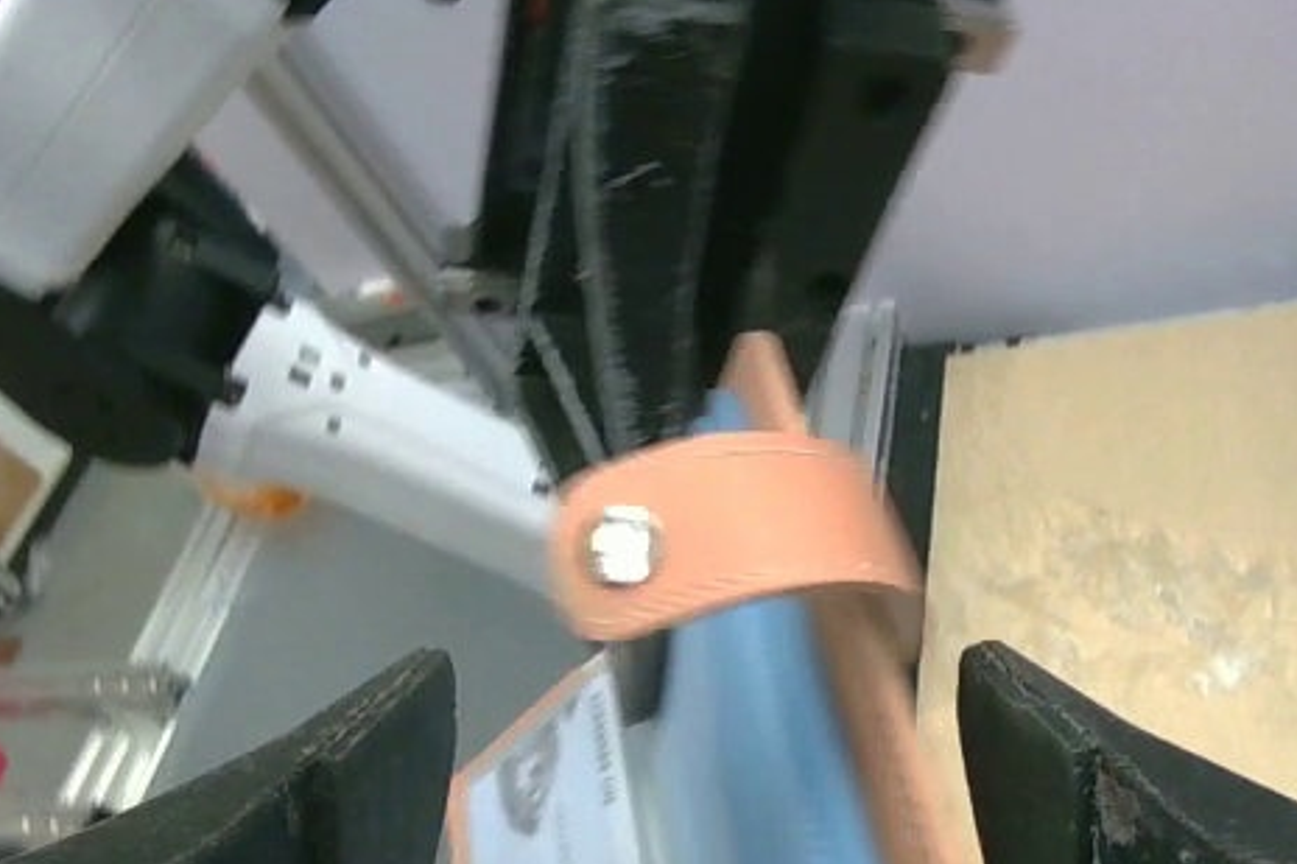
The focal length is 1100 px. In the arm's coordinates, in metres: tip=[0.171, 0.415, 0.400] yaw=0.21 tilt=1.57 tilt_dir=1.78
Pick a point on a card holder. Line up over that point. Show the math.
Card holder: pixel (778, 541)
Where the gripper would land: (703, 659)
Error right in the image ≈ 0.019 m
Error up in the image ≈ -0.003 m
Image right, in the arm's axes = (cos(yaw), sin(yaw)) = (cos(0.21), sin(0.21)) = (0.978, 0.208)
Image up, in the arm's axes = (-sin(yaw), cos(yaw)) = (-0.208, 0.978)
Move = error right × image right + error up × image up = 0.019 × (0.978, 0.208) + (-0.003) × (-0.208, 0.978) = (0.019, 0.001) m
Goal = tip + move = (0.171, 0.415) + (0.019, 0.001) = (0.190, 0.416) m
Distance to move = √(0.019² + 0.001²) = 0.019 m
Lined up before the move (within 0.02 m)? 0.019 < 0.02, so yes
